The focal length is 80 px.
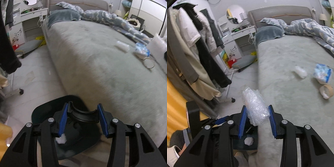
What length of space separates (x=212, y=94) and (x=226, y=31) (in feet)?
5.188

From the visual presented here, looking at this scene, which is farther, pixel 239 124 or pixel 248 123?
pixel 248 123

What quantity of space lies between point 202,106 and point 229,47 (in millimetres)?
1319

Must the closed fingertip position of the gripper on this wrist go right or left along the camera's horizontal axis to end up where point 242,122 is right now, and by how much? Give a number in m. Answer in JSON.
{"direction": "left", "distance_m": 0.022}

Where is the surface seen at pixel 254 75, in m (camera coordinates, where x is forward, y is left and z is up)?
(1.161, -0.057, 0.122)

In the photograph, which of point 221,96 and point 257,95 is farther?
point 221,96

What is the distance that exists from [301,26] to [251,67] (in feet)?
3.380

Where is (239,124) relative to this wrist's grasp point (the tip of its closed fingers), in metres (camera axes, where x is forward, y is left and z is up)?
(-0.051, 0.025, -0.002)

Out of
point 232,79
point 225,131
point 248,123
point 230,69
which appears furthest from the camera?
point 230,69

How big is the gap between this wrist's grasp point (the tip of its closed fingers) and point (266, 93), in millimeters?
170

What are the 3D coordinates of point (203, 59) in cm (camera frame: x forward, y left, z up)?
(53.2, 38.0, 19.4)

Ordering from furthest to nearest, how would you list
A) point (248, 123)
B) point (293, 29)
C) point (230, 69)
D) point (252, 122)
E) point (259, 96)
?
point (230, 69) > point (293, 29) > point (248, 123) > point (259, 96) > point (252, 122)

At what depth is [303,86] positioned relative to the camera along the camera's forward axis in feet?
0.768

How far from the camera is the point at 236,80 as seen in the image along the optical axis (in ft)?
4.056

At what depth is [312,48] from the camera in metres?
0.399

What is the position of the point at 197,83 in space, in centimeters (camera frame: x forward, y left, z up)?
(51.6, 41.9, 0.3)

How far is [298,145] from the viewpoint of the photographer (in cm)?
11.9

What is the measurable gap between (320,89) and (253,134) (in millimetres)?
583

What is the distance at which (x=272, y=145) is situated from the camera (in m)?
0.148

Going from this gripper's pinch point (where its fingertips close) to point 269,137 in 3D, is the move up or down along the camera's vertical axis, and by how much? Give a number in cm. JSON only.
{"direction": "down", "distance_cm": 10.3}

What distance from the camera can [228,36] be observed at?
53.98 inches

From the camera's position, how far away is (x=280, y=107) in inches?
8.47

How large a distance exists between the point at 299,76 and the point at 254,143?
57.1cm

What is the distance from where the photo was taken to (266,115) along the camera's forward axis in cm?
9.5

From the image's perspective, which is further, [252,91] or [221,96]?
[221,96]

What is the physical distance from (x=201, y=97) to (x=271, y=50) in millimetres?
779

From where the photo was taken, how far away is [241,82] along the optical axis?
3.755 feet
